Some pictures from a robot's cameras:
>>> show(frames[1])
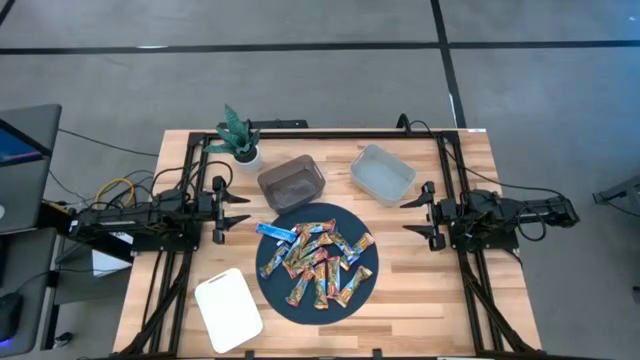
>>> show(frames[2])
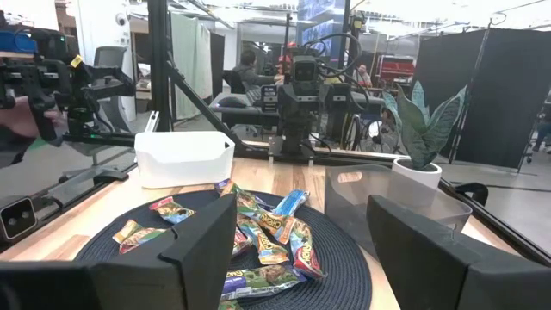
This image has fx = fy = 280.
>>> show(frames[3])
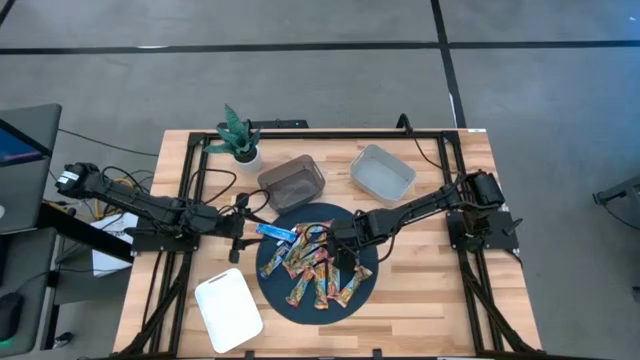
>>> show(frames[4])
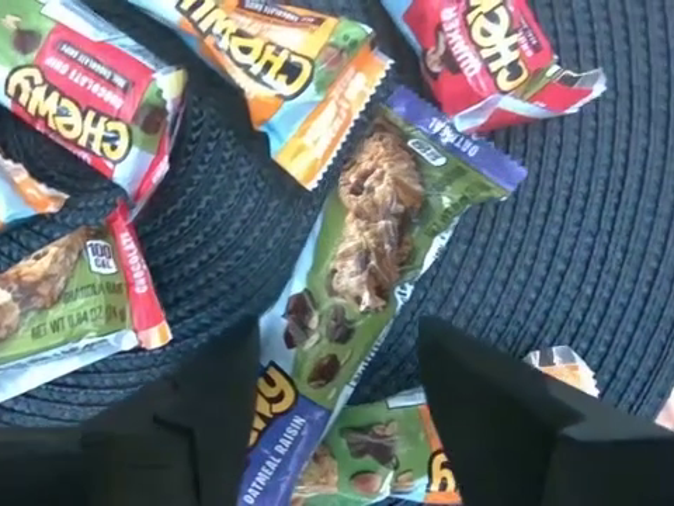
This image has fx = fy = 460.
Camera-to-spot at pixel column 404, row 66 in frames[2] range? 3.94 meters
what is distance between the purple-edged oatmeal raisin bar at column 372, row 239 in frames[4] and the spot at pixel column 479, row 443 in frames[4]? 0.05 meters
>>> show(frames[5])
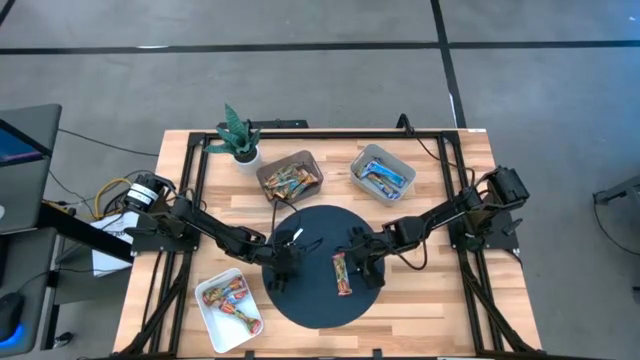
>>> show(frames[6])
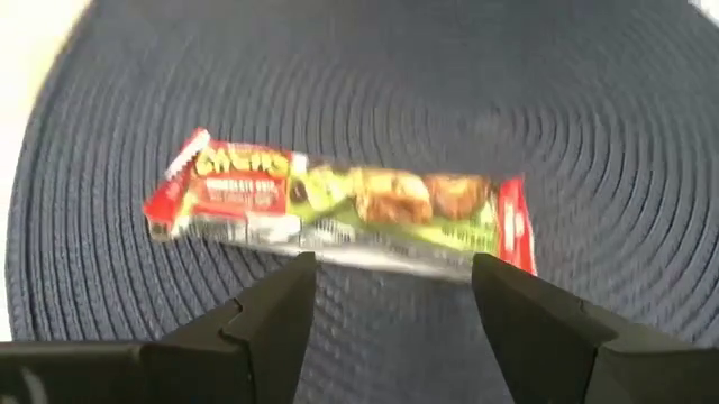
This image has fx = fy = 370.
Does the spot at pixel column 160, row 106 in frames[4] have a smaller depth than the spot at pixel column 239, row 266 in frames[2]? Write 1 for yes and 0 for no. 1
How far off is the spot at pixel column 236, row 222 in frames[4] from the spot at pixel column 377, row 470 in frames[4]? 0.08 meters
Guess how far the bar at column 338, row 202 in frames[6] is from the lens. 0.12 meters
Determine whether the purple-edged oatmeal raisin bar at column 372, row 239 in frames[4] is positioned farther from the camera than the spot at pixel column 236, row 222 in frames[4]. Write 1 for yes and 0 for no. 0
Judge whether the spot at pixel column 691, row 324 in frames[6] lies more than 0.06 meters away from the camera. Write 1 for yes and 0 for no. 1
